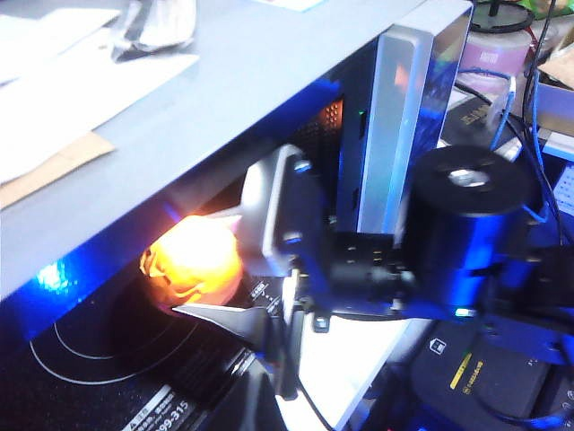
Q: Determine whether the spot at [422, 208] is located at a distance greater than 10 cm from the camera. True or false?
A: True
Q: Any idea how far the orange at [190, 260] is from the spot at [278, 348]?
A: 9.2 cm
Q: In terms of distance to the camera, which is greater: the spot at [13, 391] or the spot at [326, 240]?
A: The spot at [13, 391]
Q: Compute the depth of the spot at [194, 397] in camera coordinates.
A: 32.5 cm
